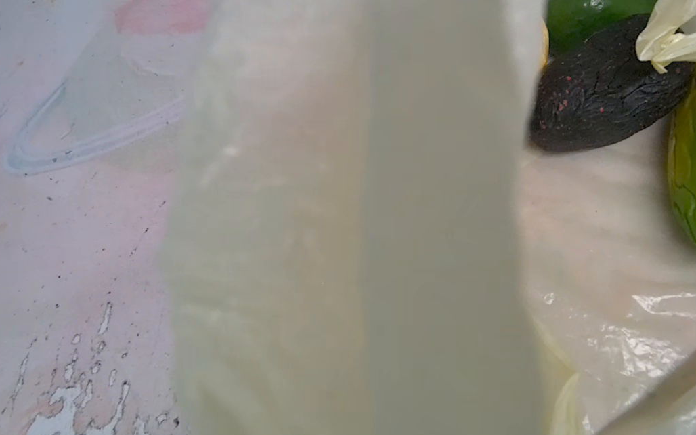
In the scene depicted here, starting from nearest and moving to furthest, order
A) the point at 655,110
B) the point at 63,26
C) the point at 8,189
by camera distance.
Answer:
the point at 655,110 < the point at 8,189 < the point at 63,26

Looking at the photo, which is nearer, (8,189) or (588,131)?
(588,131)

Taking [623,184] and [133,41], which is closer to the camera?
[623,184]

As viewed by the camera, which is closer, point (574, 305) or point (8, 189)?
point (574, 305)

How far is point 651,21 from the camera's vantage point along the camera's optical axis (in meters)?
0.159

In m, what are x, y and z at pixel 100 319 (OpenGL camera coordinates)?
(-0.128, -0.050, -0.265)

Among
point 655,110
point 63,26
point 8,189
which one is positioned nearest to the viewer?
point 655,110

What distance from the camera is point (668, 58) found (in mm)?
163

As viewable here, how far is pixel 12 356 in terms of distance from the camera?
10.49 inches

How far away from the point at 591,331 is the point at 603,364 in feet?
0.044

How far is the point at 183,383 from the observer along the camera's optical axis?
7.51 inches

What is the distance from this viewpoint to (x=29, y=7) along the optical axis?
42.7 centimetres

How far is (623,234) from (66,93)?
37.7 centimetres

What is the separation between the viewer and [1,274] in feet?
0.969

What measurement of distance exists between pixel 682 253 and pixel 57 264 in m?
0.331

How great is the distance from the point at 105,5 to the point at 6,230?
0.629 feet

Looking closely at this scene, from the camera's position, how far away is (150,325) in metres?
0.257

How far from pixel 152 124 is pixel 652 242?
308 mm

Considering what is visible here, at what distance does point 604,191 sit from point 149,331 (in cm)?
24.0

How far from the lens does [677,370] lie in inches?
6.54

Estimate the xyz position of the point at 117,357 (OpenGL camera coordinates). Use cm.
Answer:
(-11.4, -6.6, -25.2)

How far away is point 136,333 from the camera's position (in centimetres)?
25.6

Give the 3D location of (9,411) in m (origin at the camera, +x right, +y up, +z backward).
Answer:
(-0.163, -0.089, -0.252)
